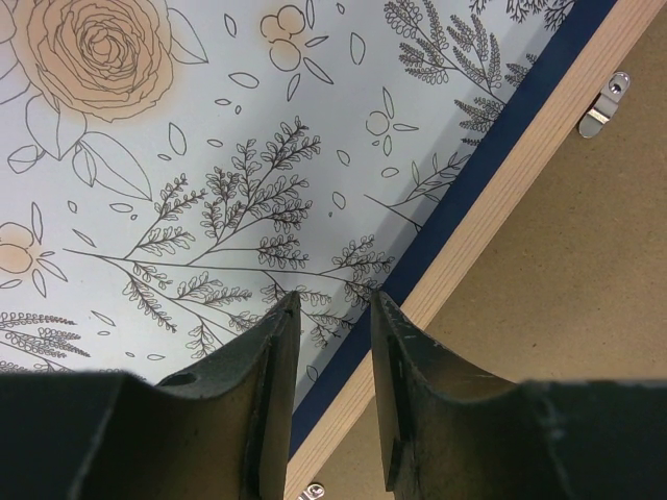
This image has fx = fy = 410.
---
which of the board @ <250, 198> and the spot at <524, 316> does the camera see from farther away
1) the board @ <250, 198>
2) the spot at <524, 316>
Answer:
2) the spot at <524, 316>
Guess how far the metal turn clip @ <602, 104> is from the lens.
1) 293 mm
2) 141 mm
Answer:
2) 141 mm
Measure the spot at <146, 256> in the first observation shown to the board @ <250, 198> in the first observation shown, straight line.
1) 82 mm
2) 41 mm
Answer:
2) 41 mm
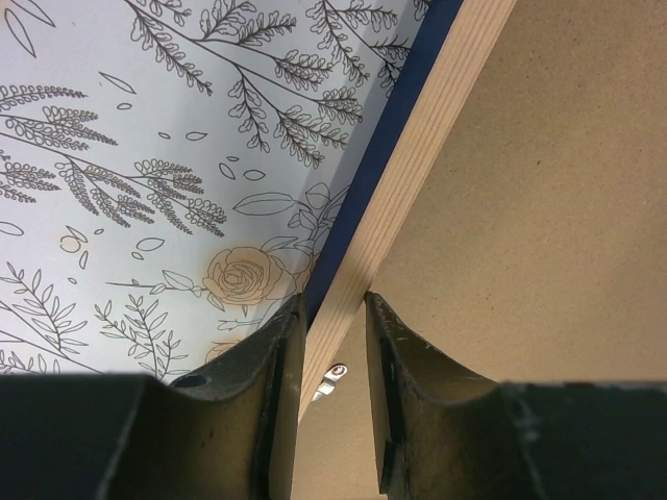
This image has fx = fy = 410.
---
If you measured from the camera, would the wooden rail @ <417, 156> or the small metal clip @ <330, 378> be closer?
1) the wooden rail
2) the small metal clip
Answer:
1) the wooden rail
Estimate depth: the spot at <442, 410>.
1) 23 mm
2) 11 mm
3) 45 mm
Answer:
3) 45 mm
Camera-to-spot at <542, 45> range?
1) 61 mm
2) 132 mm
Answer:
2) 132 mm
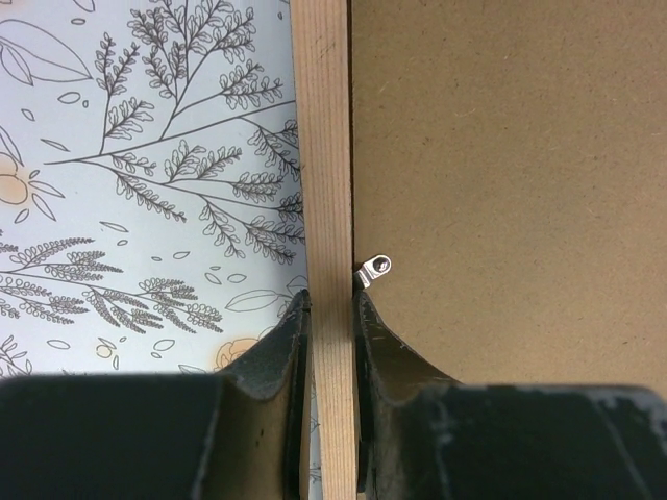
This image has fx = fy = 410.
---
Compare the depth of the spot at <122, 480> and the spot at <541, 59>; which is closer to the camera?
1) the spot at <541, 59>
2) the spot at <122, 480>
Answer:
2) the spot at <122, 480>
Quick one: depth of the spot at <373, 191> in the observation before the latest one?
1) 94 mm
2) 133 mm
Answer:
2) 133 mm
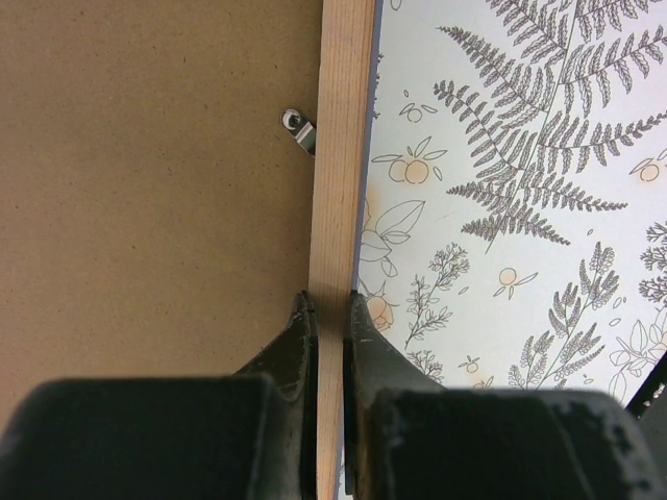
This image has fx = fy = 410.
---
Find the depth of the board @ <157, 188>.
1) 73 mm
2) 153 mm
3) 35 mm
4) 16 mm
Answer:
2) 153 mm
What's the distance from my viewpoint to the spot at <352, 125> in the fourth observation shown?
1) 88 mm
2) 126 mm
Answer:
2) 126 mm
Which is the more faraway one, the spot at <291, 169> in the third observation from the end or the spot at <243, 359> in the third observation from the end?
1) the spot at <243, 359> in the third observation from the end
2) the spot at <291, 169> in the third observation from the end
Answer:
2) the spot at <291, 169> in the third observation from the end
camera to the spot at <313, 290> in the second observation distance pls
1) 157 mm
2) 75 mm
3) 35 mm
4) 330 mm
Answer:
1) 157 mm
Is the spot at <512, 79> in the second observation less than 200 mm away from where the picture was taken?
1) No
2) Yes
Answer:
2) Yes
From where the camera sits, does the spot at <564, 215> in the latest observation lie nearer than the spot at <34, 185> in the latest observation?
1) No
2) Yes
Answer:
1) No
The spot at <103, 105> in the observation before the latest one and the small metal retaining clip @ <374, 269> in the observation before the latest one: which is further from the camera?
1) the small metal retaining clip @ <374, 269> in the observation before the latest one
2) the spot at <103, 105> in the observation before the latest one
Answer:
1) the small metal retaining clip @ <374, 269> in the observation before the latest one
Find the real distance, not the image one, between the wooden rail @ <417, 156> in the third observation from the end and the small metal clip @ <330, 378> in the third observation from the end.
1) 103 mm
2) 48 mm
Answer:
1) 103 mm
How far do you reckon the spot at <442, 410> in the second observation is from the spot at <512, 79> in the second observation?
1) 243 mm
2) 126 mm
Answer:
2) 126 mm
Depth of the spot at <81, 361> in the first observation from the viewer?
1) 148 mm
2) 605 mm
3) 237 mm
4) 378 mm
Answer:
1) 148 mm
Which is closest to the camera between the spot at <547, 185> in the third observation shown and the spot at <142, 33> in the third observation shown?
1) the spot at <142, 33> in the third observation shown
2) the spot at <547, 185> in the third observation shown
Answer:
1) the spot at <142, 33> in the third observation shown
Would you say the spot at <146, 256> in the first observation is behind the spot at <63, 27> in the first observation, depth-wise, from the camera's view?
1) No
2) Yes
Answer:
2) Yes
